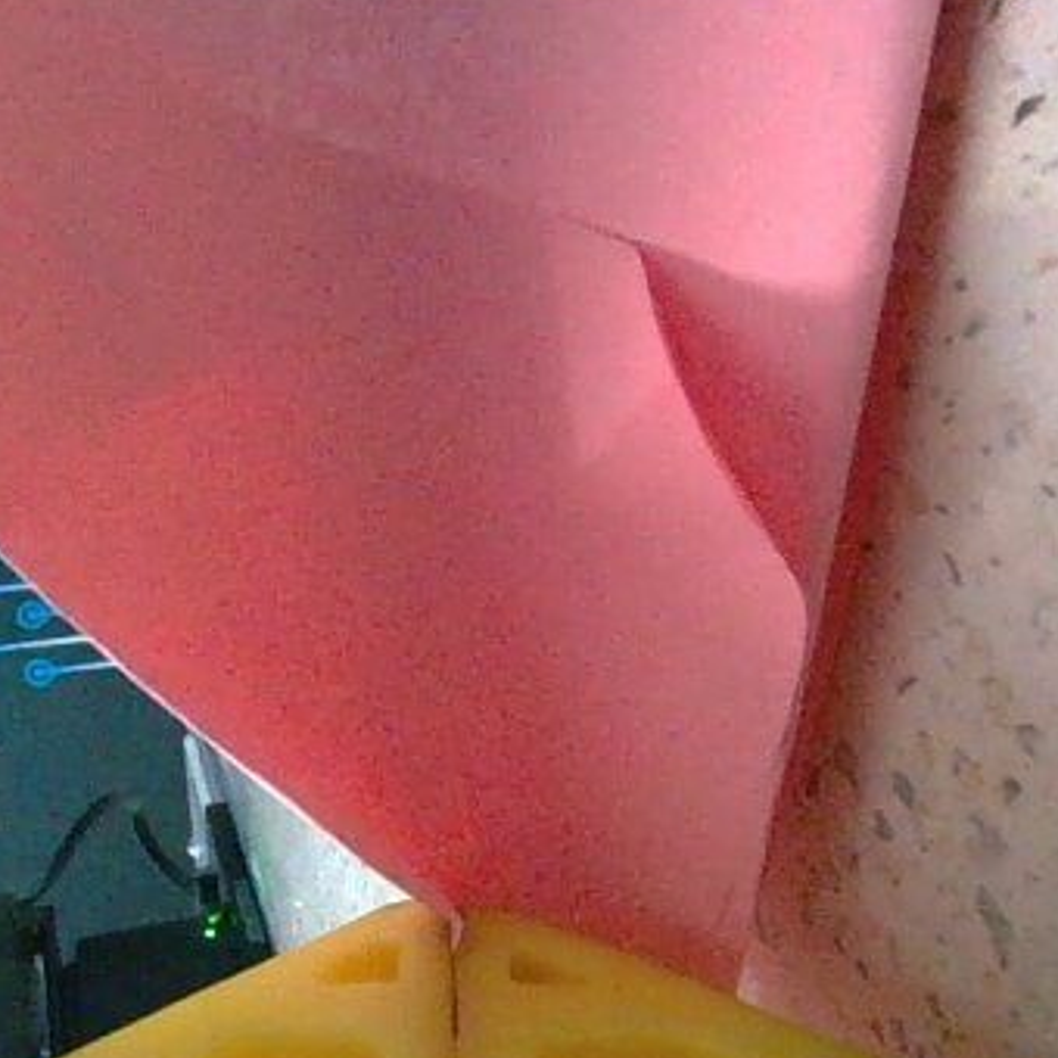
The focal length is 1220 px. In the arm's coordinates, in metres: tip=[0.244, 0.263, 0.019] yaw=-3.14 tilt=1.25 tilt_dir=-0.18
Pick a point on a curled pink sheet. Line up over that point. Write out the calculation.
Curled pink sheet: pixel (343, 182)
Where the gripper would land: (738, 908)
Offset right in the image ≈ -0.001 m
Offset up in the image ≈ 0.058 m
Image right, in the arm's axes = (cos(yaw), sin(yaw)) = (cos(-3.14), sin(-3.14)) = (-1.000, -0.002)
Image up, in the arm's axes = (-sin(yaw), cos(yaw)) = (0.002, -1.000)
Move = offset right · image right + offset up · image up = -0.001 · (-1.000, -0.002) + 0.058 · (0.002, -1.000) = (0.001, -0.058) m
Target = tip + move = (0.244, 0.263) + (0.001, -0.058) = (0.245, 0.205) m
Length of the move = √(0.001² + (-0.058)²) = 0.058 m
Lined up to begin with (within 0.02 m)? 0.058 ≥ 0.02, so no
